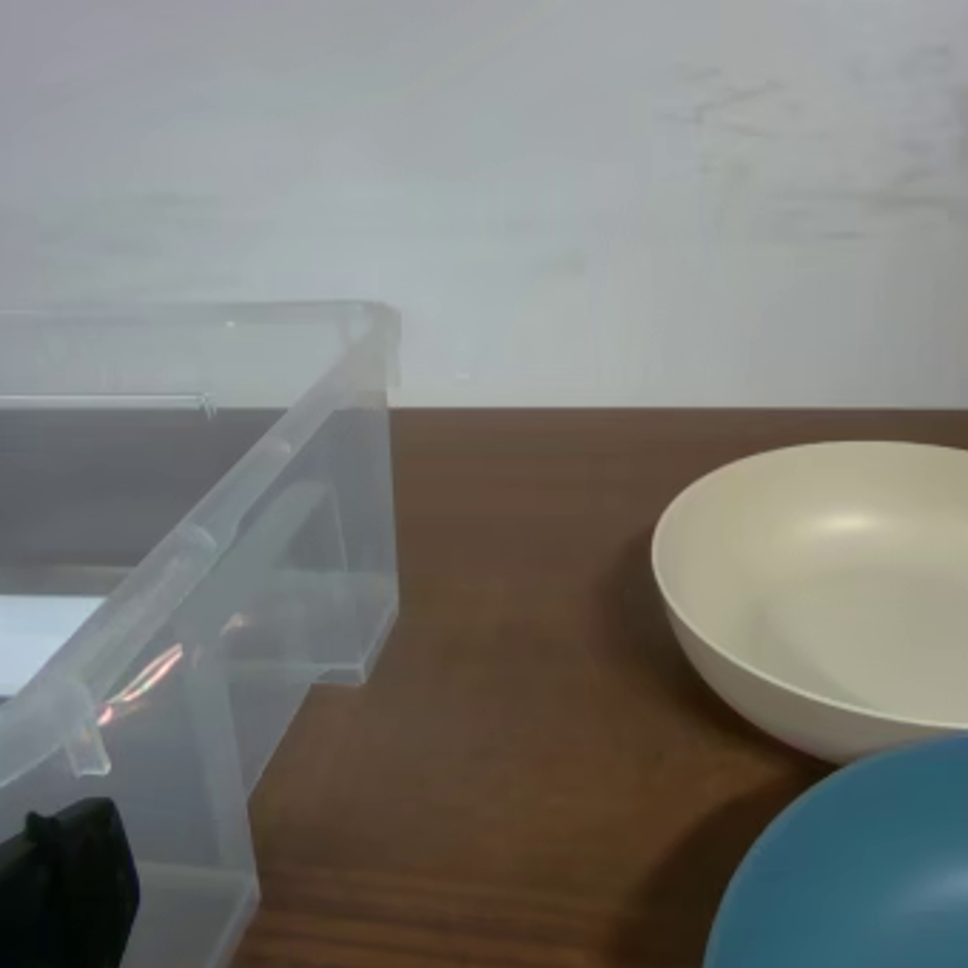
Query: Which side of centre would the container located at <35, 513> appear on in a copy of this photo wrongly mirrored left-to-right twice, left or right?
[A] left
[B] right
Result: A
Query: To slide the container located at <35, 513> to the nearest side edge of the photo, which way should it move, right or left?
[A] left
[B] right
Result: A
